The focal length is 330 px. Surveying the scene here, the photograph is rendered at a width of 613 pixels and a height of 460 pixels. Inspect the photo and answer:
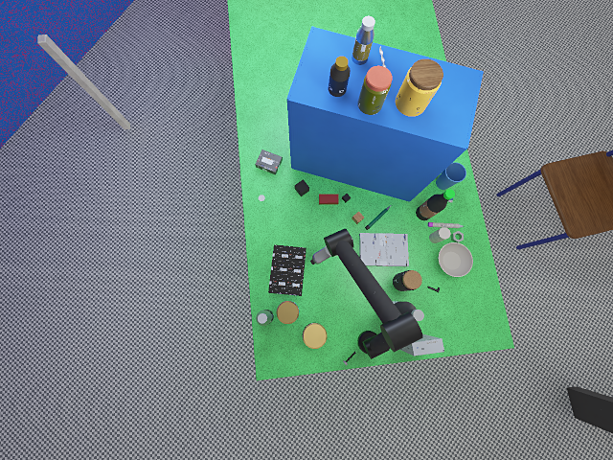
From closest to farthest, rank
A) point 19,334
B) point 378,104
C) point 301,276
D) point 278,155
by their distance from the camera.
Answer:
point 378,104 < point 301,276 < point 278,155 < point 19,334

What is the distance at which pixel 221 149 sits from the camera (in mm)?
2332

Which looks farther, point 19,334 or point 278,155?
point 19,334

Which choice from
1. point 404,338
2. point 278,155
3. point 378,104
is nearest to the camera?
point 404,338

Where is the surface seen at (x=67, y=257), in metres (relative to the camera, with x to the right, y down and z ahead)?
(-1.550, 0.177, 2.145)

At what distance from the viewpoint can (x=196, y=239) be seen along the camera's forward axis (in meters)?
2.19

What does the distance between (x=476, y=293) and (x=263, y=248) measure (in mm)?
796

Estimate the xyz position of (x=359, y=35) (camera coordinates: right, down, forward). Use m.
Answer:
(0.129, -0.472, 0.806)

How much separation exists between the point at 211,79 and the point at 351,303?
206.3cm

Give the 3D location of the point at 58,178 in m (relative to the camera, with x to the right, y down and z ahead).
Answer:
(-1.691, -0.350, 2.260)

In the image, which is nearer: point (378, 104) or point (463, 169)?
point (378, 104)

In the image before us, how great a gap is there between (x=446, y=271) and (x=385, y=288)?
23.2 centimetres

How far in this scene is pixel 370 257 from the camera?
121.0cm

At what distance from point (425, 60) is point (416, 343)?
768 millimetres

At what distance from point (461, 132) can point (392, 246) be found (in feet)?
1.61

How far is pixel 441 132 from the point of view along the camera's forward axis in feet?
2.79

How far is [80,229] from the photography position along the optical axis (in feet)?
7.17

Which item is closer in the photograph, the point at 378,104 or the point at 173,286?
the point at 378,104

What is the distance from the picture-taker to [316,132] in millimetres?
980

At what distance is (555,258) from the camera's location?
2208mm

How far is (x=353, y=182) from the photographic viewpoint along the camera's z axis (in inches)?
49.38

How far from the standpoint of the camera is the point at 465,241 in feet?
4.10

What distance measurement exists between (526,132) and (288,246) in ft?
7.17
